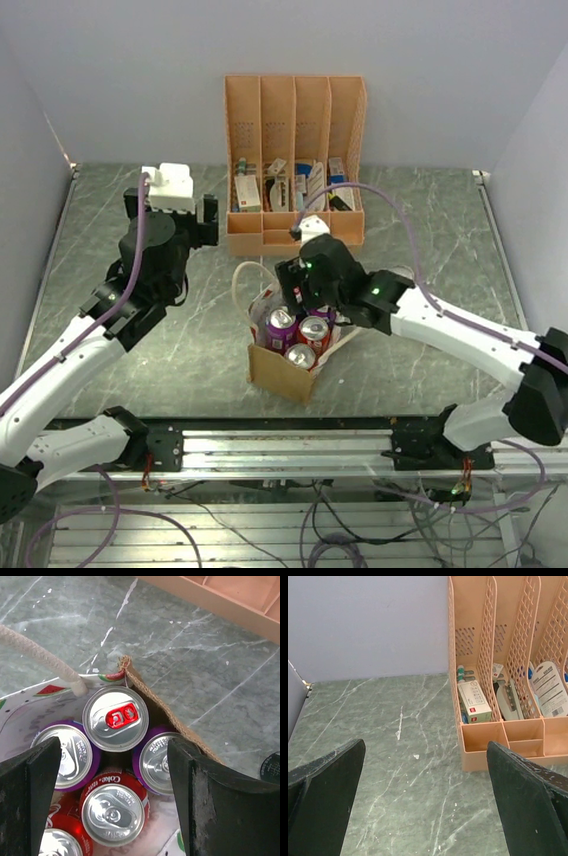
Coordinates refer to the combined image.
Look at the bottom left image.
In this image, is the red Coke can near (113, 810) less than 12 cm from the tips of the fingers?
Answer:
yep
